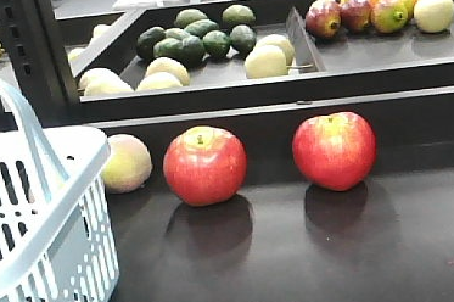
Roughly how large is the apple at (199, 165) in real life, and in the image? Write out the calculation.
Real size ~ 9.6 cm
Edges: (163, 165), (246, 165)
Size in pixels = 246 - 163 = 83 px
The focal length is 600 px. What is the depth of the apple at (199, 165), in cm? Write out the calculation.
Distance from the camera = focal length * real size / size in pixels = 600 * 9.6 / 83 = 69.4 cm
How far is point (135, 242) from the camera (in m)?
0.671
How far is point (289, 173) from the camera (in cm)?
79.2
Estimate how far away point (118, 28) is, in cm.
136.5
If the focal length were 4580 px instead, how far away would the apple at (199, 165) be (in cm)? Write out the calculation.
Distance from the camera = focal length * real size / size in pixels = 4580 * 9.6 / 83 = 529.7 cm
